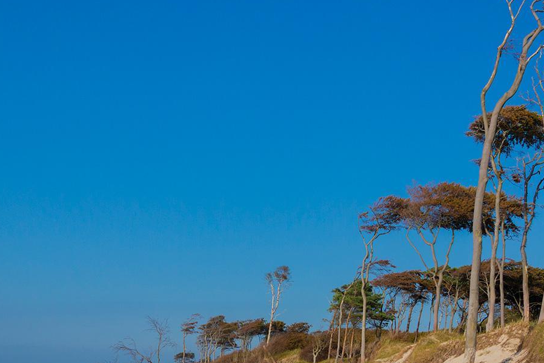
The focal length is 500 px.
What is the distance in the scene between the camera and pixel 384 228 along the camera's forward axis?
32.1 meters

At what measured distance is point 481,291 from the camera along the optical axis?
1389 inches

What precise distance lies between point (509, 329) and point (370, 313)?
23091mm

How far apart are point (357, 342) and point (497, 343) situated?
72.2 feet

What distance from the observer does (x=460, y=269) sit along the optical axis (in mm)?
34210

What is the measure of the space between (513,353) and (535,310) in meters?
22.9

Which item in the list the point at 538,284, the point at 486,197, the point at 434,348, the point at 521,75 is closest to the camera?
the point at 521,75

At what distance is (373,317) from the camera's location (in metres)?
42.1

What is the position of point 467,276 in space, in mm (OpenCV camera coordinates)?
(13859, 6798, 34718)

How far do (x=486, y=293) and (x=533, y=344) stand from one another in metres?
20.7

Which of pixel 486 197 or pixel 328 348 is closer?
pixel 486 197

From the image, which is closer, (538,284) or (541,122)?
(541,122)

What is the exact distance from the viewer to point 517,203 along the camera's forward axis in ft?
87.8

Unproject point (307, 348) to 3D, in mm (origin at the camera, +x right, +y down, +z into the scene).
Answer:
(3076, 14447, 41793)

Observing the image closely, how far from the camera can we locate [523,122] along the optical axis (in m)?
24.2

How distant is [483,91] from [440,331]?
14.9 meters

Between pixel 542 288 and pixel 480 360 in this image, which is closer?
pixel 480 360

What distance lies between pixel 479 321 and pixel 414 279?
7.30 m

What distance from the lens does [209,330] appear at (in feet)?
171

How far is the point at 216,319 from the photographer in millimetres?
51740

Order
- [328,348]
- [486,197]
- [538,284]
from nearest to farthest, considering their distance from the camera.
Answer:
[486,197], [538,284], [328,348]

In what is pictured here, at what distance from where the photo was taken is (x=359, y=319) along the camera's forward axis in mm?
43122

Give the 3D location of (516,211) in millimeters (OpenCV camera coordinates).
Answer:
(13273, 1702, 26909)
